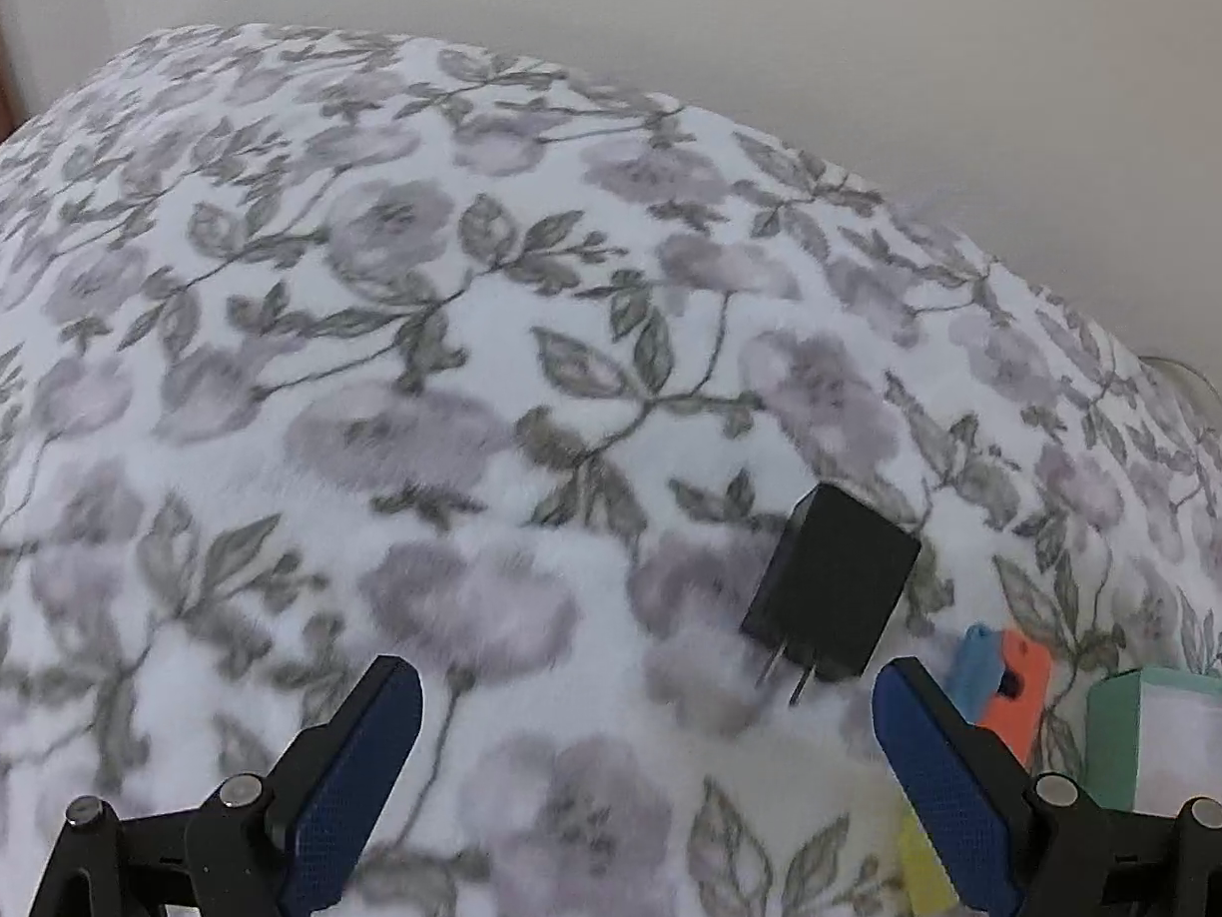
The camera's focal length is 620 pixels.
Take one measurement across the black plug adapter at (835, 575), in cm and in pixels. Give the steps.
Actual size ≈ 5.5 cm
Edge pixels: (793, 663), (868, 507)
Apparent size = √((868 − 793)² + (663 − 507)²) = 173 px
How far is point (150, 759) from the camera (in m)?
0.135
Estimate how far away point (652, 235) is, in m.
0.265
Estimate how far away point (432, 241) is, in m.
0.243
